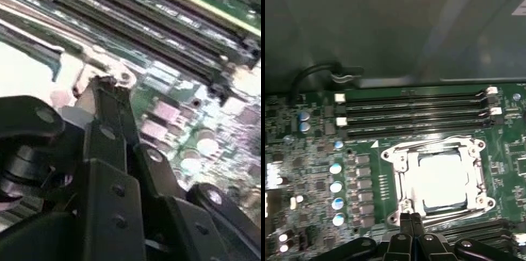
Need depth of the spot at <201, 145> from the camera. (in mm)
=> 185 mm.
Which of the spot at <210, 133> or the spot at <87, 92> is the shorter distance from the camera?
=> The spot at <87, 92>.
What's the camera's distance to the spot at <212, 104>, in mm?
=> 184 mm.
